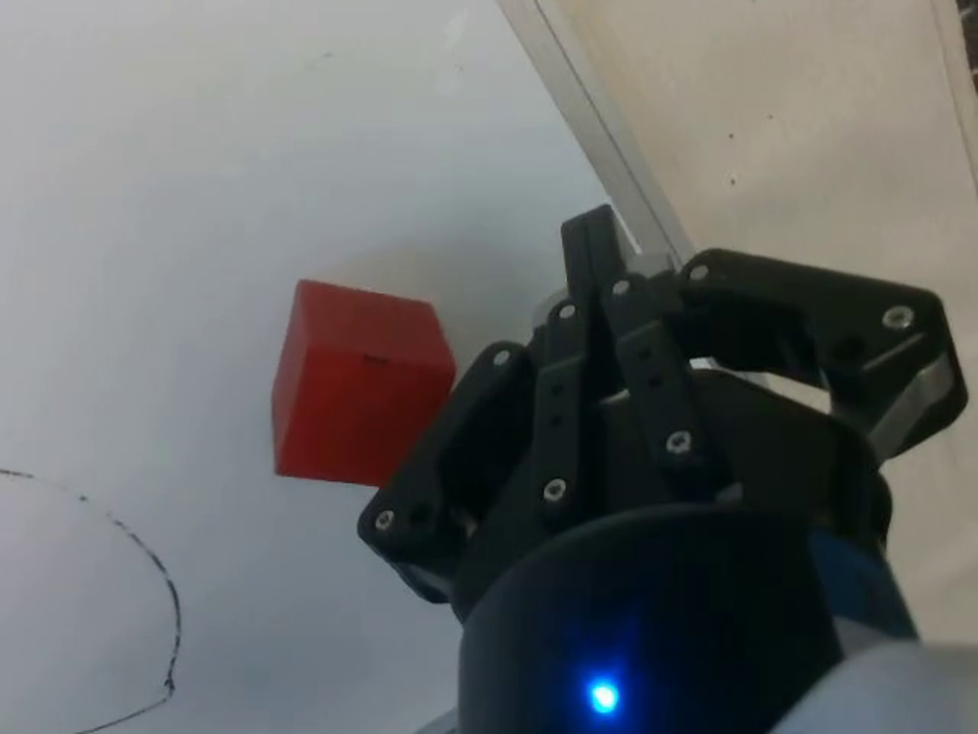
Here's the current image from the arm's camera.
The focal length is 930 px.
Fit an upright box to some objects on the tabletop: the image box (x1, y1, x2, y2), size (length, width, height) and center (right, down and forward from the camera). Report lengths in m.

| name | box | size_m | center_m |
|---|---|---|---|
| red cube | [272, 280, 455, 486] | [0.049, 0.049, 0.054] | [-0.047, 0.003, 0.319] |

